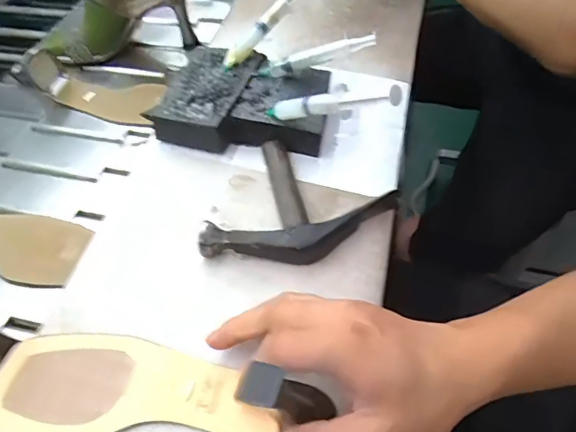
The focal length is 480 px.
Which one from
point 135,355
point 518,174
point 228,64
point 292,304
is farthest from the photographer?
point 518,174

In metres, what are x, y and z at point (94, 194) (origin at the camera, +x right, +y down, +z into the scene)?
(-0.211, -0.024, 0.526)

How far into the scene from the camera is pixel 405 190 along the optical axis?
1.45 metres

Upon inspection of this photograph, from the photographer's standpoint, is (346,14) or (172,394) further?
(346,14)

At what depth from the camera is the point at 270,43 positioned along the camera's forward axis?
59.4cm

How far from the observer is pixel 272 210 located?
42.0cm

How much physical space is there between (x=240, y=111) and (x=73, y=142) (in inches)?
9.65

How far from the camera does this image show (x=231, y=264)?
394 millimetres

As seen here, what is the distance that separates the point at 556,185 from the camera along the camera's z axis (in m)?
0.74

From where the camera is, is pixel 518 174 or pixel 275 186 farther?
pixel 518 174

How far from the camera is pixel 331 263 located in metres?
0.39

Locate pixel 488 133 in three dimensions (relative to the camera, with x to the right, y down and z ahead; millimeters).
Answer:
(293, -120, 706)

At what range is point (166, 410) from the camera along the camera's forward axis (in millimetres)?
325

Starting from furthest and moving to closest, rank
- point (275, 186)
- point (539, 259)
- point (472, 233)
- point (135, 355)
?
point (539, 259) → point (472, 233) → point (275, 186) → point (135, 355)

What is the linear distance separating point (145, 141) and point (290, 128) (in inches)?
8.13

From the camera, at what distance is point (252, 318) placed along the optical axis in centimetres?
31.9

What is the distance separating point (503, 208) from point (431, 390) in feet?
1.94

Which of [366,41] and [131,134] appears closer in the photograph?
[366,41]

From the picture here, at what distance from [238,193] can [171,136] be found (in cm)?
9.5

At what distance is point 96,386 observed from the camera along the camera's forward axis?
336mm

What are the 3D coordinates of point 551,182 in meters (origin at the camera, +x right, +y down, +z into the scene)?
(0.401, -0.052, 0.734)

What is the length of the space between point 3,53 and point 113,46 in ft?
0.66

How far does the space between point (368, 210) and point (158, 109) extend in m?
0.22
